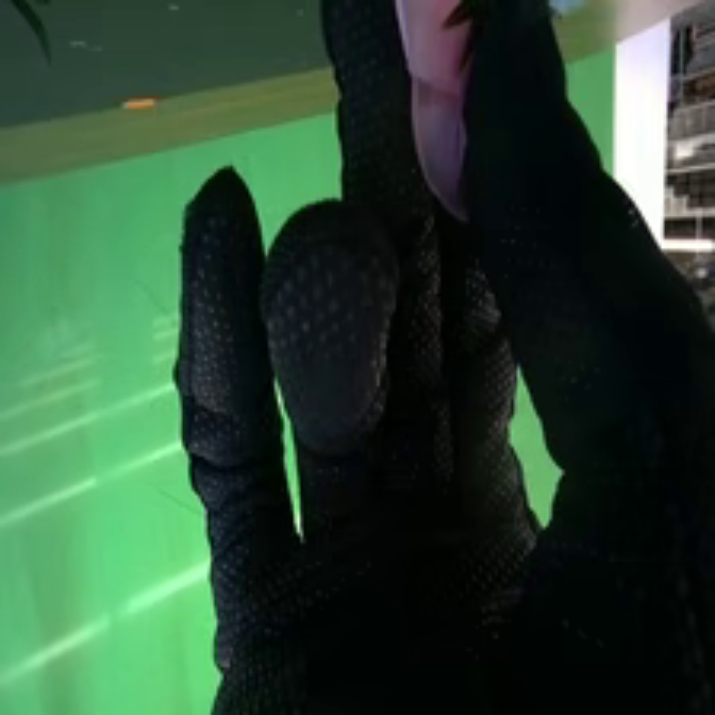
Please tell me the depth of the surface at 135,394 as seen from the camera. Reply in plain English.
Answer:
The surface at 135,394 lies at roughly 72.8 cm from the camera.
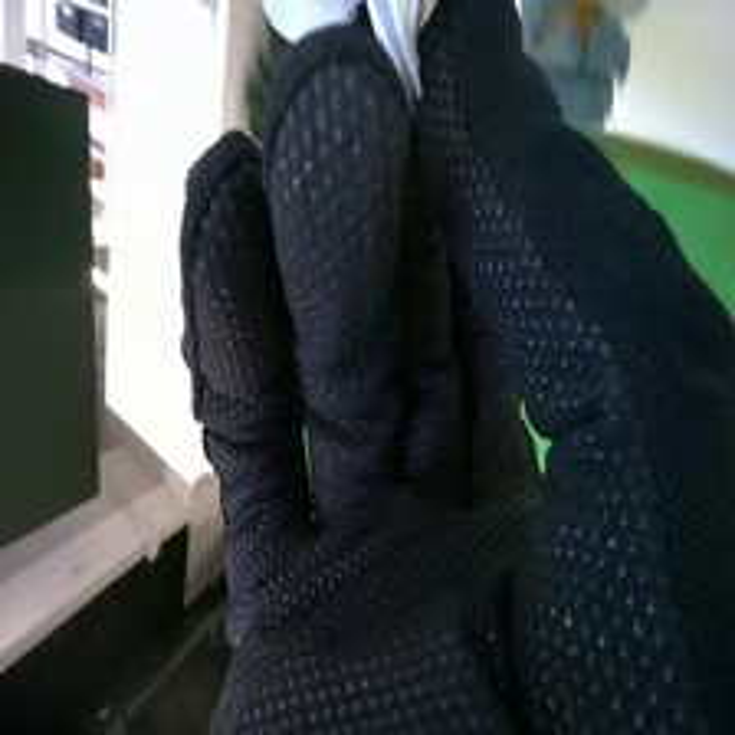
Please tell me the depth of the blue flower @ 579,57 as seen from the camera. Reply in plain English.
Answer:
The blue flower @ 579,57 lies at roughly 14.3 cm from the camera.
